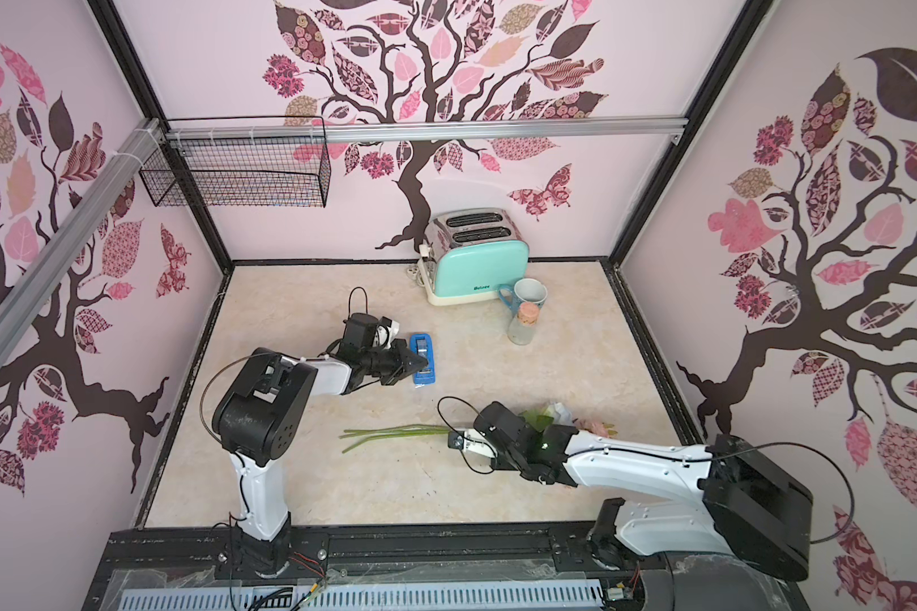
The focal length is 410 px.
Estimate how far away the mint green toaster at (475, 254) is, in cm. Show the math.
Opposite edges: (475, 208), (475, 301)
Actual size ≈ 24.6 cm
Apparent size = 301 - 208 = 93 px
Distance = focal length × actual size / apparent size = 410 × 24.6 / 93 = 108.5 cm
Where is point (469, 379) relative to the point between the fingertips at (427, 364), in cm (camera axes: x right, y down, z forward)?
10.3, 4.4, 4.7
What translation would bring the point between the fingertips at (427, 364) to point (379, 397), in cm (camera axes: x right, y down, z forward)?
-11.2, 8.1, 1.9
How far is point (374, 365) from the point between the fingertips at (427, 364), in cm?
14.8
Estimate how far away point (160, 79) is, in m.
0.88
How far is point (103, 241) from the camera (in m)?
0.77
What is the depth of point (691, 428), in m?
0.96
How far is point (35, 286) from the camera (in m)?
0.60
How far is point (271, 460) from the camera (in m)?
0.52
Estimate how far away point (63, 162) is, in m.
0.68
